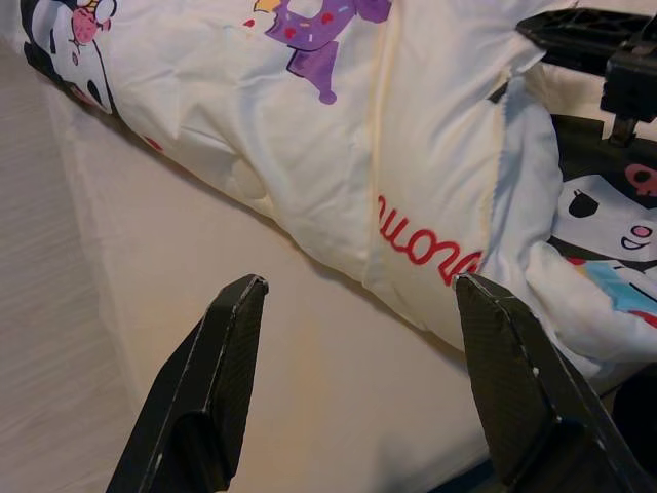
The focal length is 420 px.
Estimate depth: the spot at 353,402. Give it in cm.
30

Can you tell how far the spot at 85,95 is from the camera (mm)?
392

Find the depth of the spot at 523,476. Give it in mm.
75

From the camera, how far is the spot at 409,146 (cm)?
27

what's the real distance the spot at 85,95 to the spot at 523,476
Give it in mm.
451

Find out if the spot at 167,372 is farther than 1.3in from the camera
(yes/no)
yes

